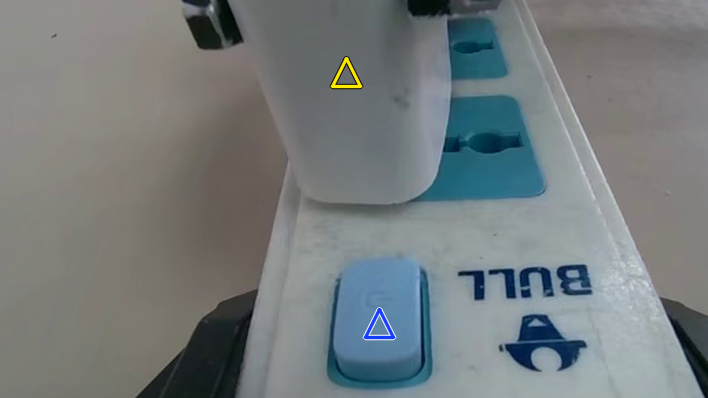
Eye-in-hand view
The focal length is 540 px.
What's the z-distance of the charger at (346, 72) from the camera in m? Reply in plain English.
I'd say 0.067 meters.
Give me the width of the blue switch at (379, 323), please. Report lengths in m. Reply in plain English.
My estimate is 0.012 meters.
